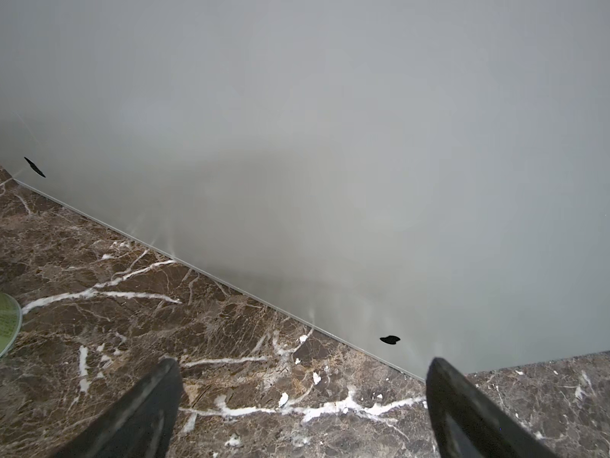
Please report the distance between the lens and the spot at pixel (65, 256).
Roughly 280 mm.
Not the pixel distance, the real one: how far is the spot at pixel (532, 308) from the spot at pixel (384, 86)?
It's about 141 mm.
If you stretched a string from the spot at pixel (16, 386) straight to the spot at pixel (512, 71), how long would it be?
approx 380 mm
